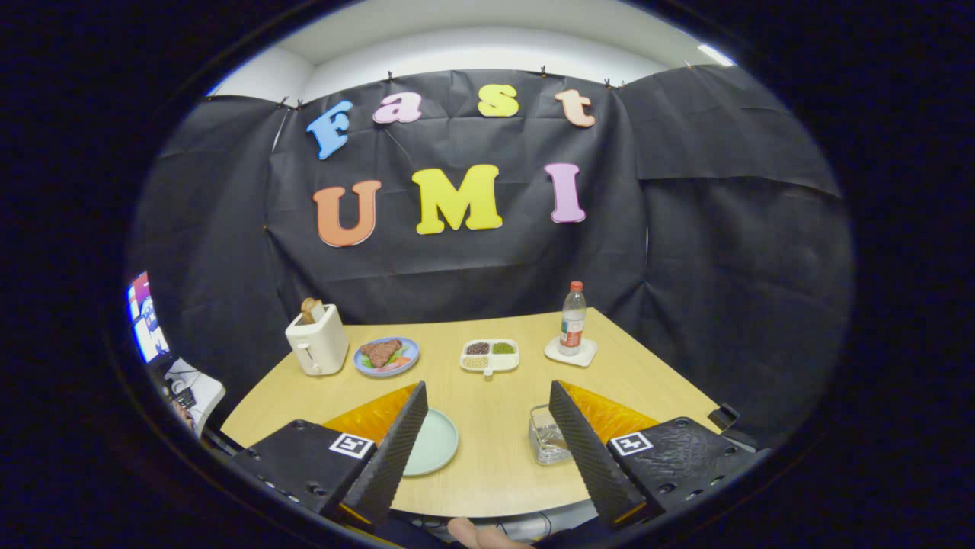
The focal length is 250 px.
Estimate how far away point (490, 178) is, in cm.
93.3
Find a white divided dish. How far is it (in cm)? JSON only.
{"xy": [503, 363], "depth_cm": 61.2}
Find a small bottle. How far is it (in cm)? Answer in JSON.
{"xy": [573, 309], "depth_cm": 60.6}
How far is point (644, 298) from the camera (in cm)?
105.1
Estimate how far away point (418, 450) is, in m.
0.319
